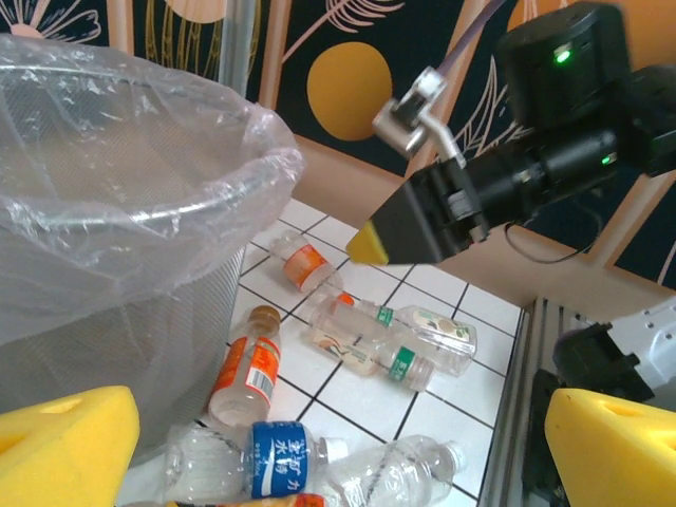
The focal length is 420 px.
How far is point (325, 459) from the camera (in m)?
0.378
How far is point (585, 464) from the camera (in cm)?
8.1
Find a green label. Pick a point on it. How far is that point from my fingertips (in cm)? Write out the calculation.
Where the fingertips would meet: at (342, 407), depth ≈ 9.4 cm
Green label: at (402, 363), depth ≈ 49.8 cm
Ahead = object depth - fingertip depth = 49.8 - 9.4 = 40.4 cm
Right of the fingertips ≈ 7.9 cm
Down from the fingertips ≈ 9.5 cm
Distance = √(ahead² + right² + down²) = √(40.4² + 7.9² + 9.5²) = 42.2 cm
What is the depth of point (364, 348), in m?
0.512
